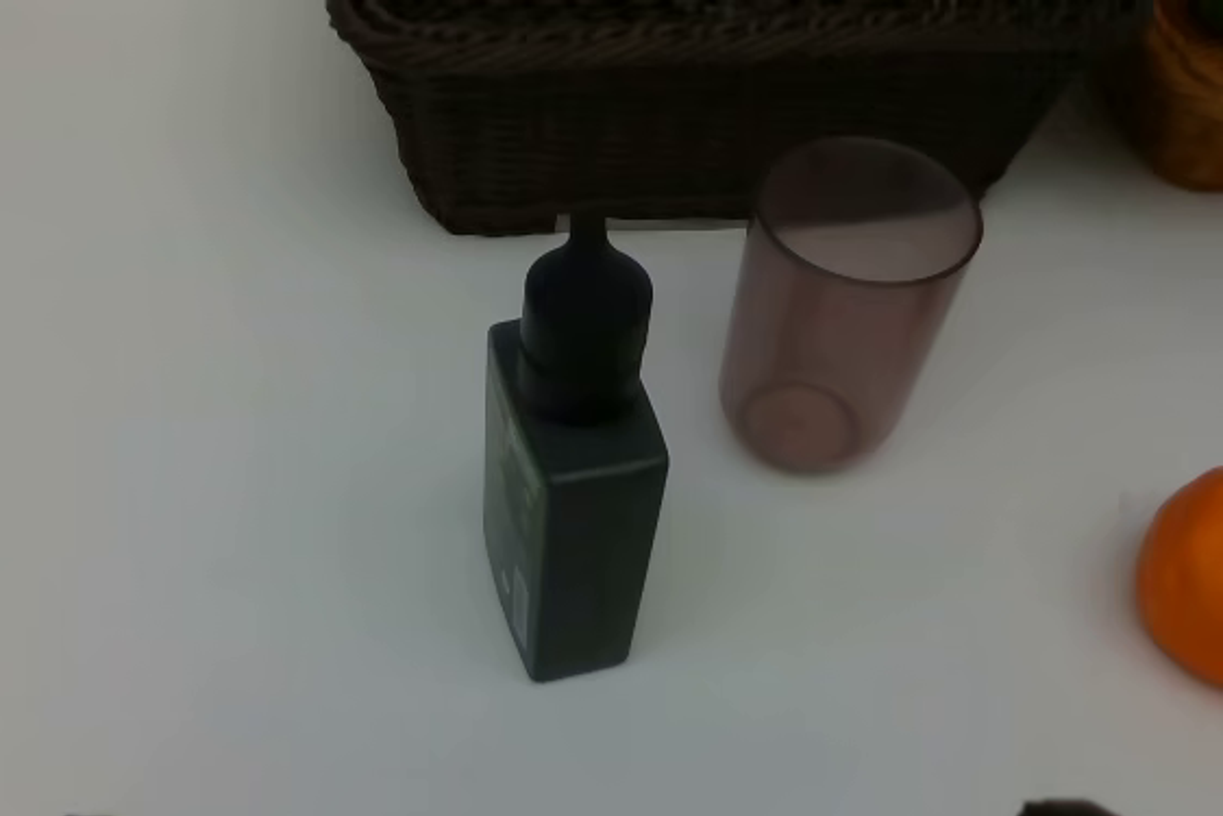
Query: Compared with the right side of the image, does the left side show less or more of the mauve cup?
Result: less
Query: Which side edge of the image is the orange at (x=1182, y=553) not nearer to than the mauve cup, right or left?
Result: left
